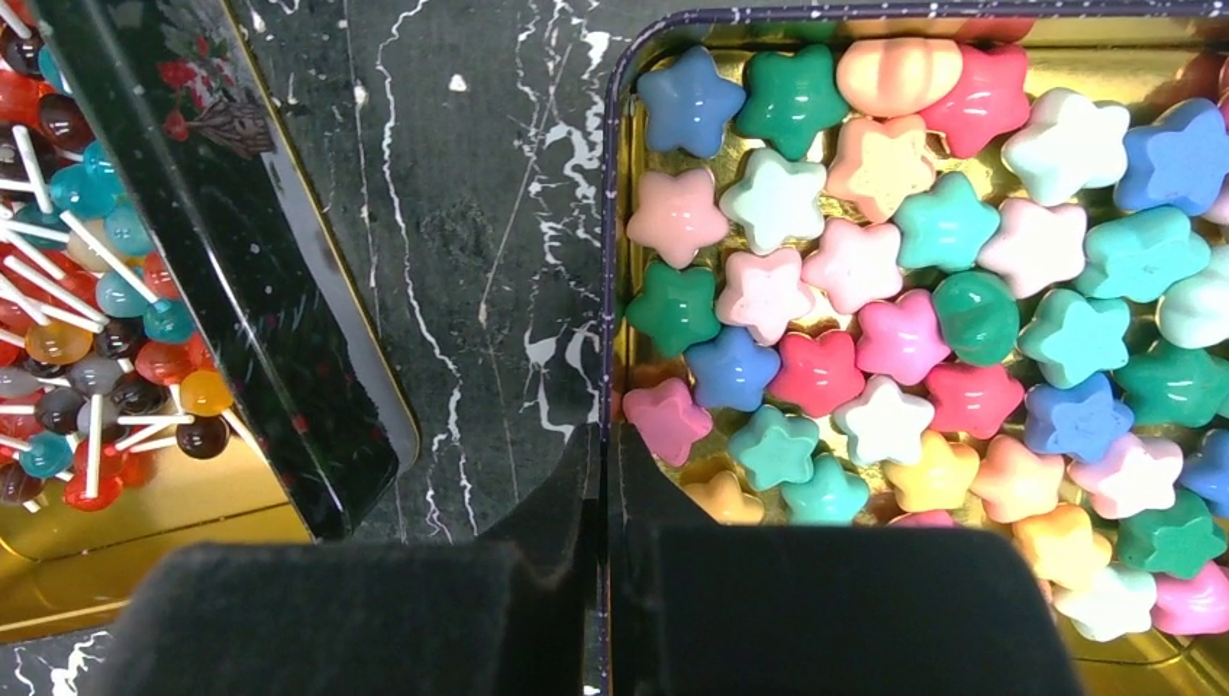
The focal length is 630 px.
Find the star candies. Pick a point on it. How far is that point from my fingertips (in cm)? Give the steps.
Where the fingertips would meet: pixel (607, 435), depth: about 14.9 cm
Star candies: pixel (870, 290), depth: about 14.8 cm
Forward = object depth - fingertip depth = 14.8 - 14.9 = -0.1 cm
Right of the fingertips: about 6.2 cm
Down from the fingertips: about -3.4 cm
Straight-line distance = sqrt(forward^2 + right^2 + down^2) = sqrt((-0.1)^2 + 6.2^2 + (-3.4)^2) = 7.1 cm
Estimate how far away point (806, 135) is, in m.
0.137
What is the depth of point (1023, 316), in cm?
15.3
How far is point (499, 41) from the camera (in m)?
0.156
